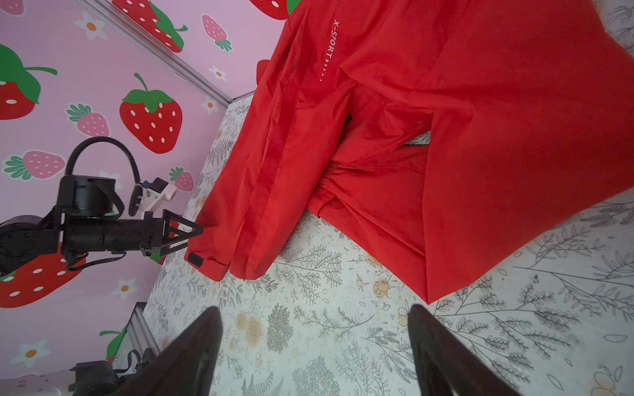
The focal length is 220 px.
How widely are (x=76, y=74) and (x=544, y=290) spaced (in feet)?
3.157

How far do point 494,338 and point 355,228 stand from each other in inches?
6.49

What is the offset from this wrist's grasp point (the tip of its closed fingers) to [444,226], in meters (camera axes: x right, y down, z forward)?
(0.137, -0.020, 0.137)

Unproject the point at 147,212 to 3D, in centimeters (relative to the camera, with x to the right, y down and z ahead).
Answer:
(-29.3, 2.8, 39.3)

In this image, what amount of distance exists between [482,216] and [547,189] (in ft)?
0.165

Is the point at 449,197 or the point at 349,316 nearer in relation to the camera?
the point at 449,197

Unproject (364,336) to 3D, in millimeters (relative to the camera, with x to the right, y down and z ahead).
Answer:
(62, 158, 266)

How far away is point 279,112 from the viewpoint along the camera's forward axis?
35.4 centimetres

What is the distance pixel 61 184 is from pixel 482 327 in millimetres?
568

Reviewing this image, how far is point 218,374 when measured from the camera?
395mm

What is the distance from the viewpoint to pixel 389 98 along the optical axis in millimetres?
295

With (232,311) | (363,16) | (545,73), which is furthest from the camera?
(232,311)

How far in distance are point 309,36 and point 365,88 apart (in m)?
0.110

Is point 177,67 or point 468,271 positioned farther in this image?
point 177,67

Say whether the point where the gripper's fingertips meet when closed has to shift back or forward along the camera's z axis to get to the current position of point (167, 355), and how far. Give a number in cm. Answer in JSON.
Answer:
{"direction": "back", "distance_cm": 2.7}

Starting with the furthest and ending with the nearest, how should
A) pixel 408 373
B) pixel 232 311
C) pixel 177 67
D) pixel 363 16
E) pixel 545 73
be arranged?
pixel 177 67 → pixel 232 311 → pixel 363 16 → pixel 408 373 → pixel 545 73

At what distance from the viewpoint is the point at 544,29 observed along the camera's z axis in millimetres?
199

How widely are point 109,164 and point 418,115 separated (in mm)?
798

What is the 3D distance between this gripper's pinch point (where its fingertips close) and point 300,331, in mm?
264

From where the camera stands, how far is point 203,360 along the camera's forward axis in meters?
0.083

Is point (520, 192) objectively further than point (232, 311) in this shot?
No

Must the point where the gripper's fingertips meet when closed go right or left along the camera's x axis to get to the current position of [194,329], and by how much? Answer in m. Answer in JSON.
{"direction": "left", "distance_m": 0.043}

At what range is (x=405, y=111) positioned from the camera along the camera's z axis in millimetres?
284

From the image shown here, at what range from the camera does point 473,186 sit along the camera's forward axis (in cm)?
22.1

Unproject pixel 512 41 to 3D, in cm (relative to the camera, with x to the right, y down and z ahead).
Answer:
(18.8, -13.5, 20.9)

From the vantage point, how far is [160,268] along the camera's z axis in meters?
0.758

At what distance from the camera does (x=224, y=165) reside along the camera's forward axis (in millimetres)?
682
